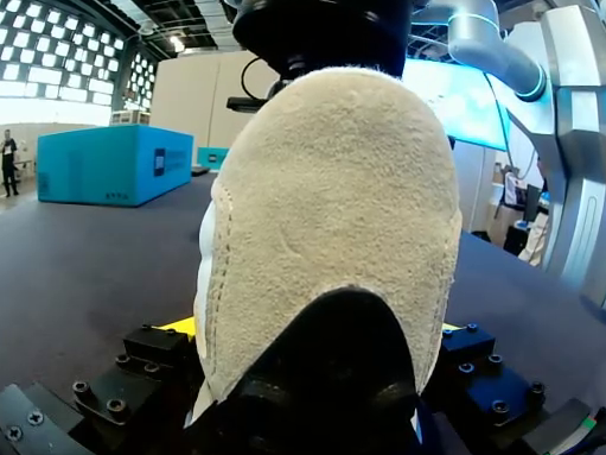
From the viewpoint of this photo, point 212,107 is 84.7 inches away.
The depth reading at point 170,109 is 85.6 inches.
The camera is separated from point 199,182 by 27.1 inches.
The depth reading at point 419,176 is 2.0 inches.
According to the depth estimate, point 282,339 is 2.0 inches from the camera.
